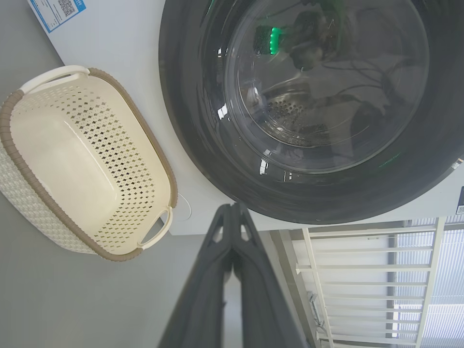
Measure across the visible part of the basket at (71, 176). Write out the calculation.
Actual span ≈ 23.9 cm
Opposite edges: (21, 213), (145, 123)
Span in the image = √((145 - 21)² + (213 - 123)²) = 153 px
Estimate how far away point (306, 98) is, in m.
0.381
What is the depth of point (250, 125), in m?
0.418
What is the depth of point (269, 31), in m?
0.343
